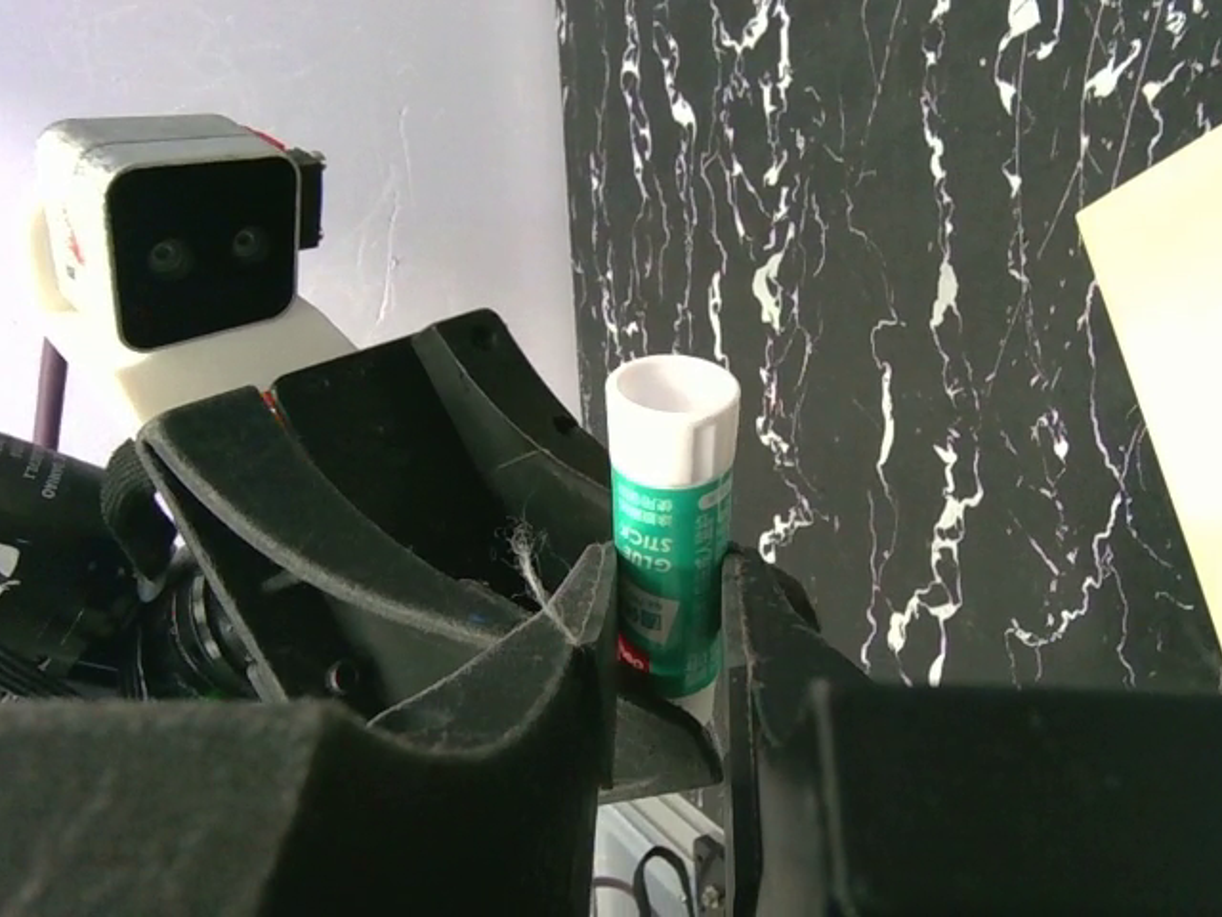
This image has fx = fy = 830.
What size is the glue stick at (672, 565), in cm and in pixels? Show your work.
Actual size ≈ 5.8 cm
Edge pixels: (672, 356), (672, 700)
Apparent size = 700 − 356 = 344 px
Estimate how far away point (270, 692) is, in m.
0.16
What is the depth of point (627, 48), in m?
0.55
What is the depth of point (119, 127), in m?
0.17
